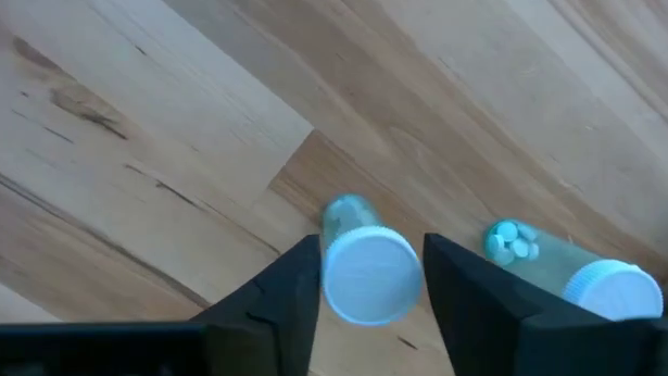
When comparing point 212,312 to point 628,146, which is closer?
point 212,312

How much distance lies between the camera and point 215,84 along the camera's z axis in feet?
0.47

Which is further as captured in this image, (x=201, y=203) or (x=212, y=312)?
(x=201, y=203)

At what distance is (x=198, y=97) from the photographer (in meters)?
0.14

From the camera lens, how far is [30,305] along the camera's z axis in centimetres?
15.3

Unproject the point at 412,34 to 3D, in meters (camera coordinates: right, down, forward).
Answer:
(0.032, -0.063, 0.143)

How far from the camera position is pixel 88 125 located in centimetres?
14.1

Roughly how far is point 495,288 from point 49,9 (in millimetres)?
175

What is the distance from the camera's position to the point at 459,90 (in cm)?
14.8

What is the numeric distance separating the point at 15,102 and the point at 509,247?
0.21 m

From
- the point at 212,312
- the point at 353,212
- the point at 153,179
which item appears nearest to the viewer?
the point at 212,312

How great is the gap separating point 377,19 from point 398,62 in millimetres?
19

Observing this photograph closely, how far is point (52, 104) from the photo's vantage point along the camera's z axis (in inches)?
5.48

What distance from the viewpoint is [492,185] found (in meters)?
0.16

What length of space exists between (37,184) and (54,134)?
2.2cm

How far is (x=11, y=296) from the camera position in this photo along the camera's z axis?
0.499ft

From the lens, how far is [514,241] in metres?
0.15

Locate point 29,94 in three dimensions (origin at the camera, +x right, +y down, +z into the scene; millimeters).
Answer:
(-117, -36, 138)

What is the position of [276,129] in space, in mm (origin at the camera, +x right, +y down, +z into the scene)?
(-24, -24, 147)

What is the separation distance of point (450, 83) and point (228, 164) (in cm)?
9.9

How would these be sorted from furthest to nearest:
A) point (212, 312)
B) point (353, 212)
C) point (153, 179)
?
1. point (153, 179)
2. point (353, 212)
3. point (212, 312)

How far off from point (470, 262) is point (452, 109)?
87 mm

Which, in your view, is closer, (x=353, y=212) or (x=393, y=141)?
(x=353, y=212)
